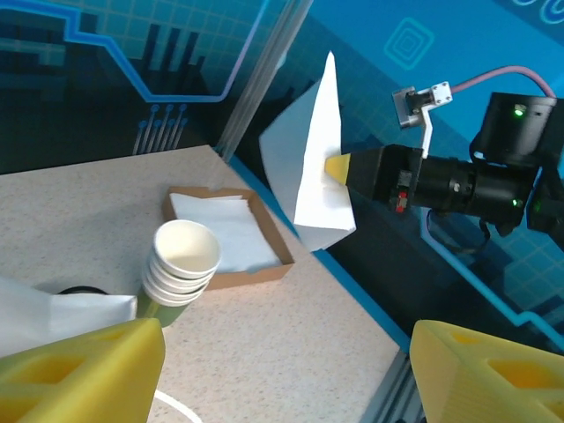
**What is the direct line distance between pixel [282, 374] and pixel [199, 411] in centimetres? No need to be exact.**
roughly 15 centimetres

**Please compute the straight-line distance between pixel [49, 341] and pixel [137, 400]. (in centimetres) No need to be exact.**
roughly 26 centimetres

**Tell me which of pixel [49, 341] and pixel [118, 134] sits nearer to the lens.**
pixel [49, 341]

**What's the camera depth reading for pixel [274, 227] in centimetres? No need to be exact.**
roughly 76 centimetres

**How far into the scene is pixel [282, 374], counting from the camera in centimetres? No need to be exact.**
roughly 58 centimetres

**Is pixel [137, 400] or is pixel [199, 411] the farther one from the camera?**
pixel [199, 411]

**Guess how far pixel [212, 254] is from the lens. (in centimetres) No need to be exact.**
roughly 46 centimetres

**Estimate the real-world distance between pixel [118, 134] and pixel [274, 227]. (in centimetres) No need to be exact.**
roughly 38 centimetres

